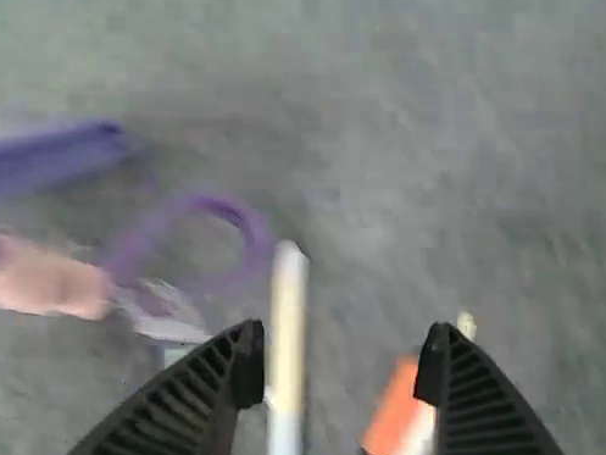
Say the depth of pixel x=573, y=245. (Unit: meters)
0.220 meters.
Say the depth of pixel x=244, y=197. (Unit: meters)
0.256 meters.
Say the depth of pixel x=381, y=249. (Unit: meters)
0.236 meters.
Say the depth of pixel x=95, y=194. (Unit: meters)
0.273 meters.
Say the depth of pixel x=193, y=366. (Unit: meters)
0.109 meters.
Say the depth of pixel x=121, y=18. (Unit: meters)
0.298 meters.
